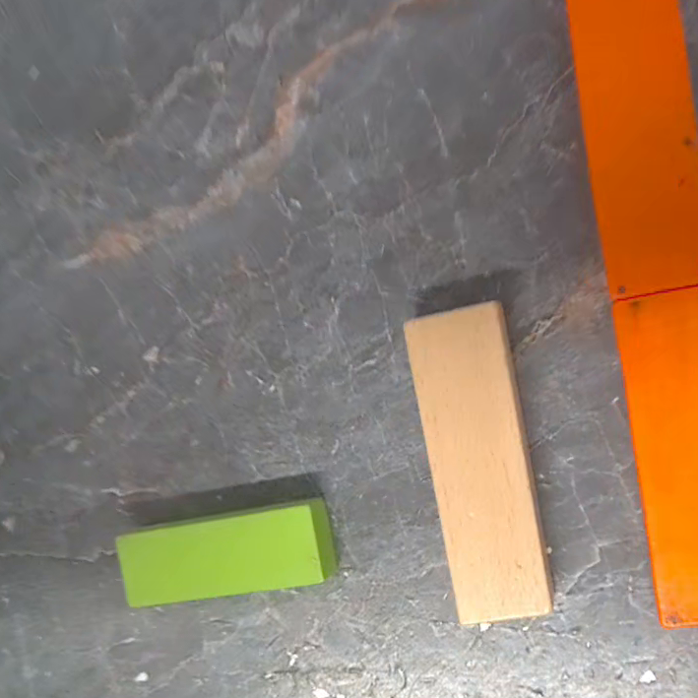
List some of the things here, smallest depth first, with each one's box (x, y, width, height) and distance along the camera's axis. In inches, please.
natural wood block: [405, 302, 147, 322]; 8.0 in
green block: [116, 498, 221, 109]; 8.7 in

